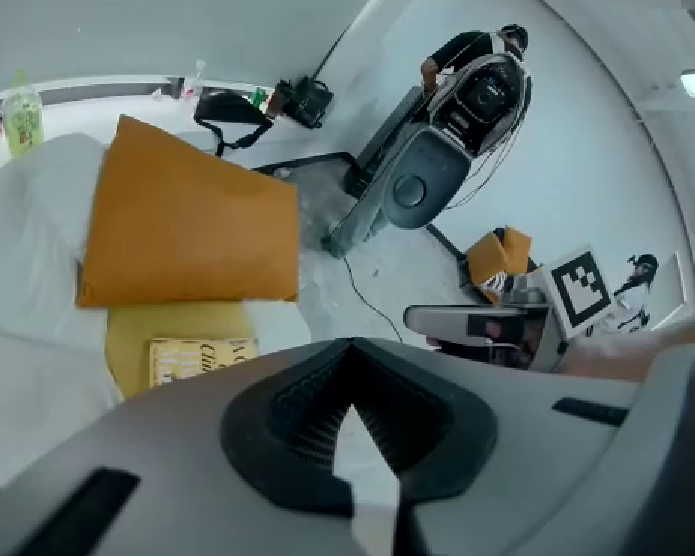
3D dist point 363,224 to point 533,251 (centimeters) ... 222.8
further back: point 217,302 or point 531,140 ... point 531,140
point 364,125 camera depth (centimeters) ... 189.1
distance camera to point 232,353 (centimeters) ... 48.8
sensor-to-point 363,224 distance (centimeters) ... 112.8
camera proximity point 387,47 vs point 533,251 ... point 387,47
